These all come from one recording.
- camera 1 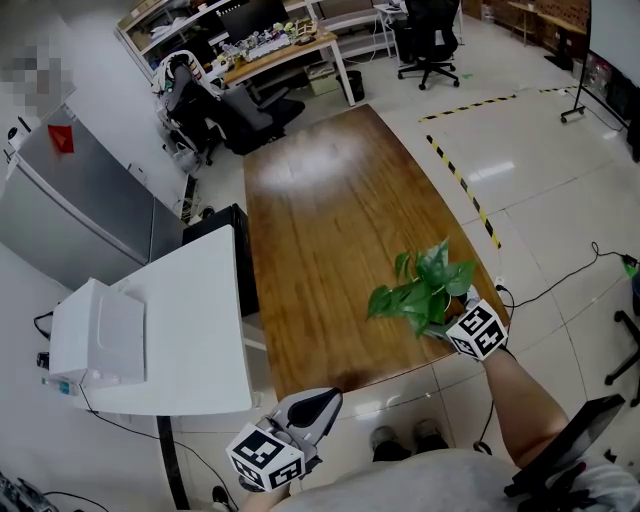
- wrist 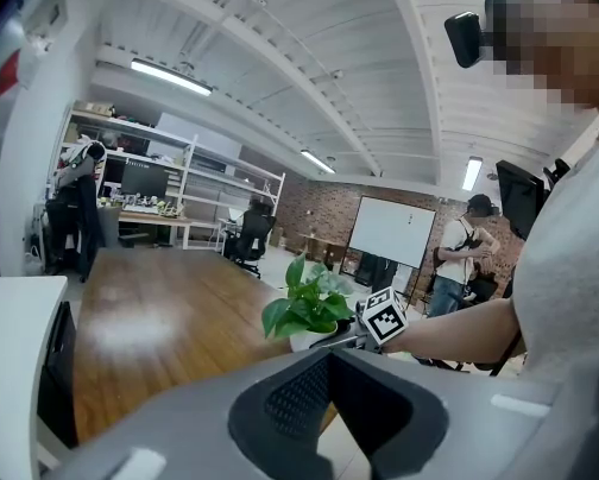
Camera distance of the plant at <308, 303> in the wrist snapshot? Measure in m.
0.32

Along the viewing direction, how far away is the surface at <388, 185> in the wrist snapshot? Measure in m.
3.96

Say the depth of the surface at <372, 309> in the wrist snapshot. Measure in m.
0.28

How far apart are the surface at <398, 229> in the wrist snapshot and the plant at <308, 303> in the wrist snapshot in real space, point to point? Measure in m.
2.60

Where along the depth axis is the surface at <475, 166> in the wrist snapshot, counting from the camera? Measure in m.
1.73

